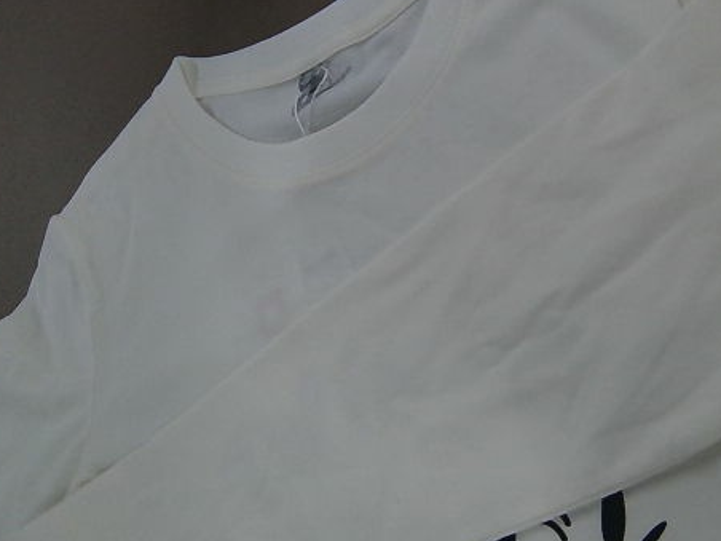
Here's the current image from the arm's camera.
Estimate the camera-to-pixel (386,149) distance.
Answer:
Depth: 0.373m.
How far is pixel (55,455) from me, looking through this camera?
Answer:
I'd say 0.461m.
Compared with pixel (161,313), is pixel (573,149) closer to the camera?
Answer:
Yep
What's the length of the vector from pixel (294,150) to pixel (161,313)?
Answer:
About 0.124m, straight-line.
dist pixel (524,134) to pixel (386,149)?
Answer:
~0.071m
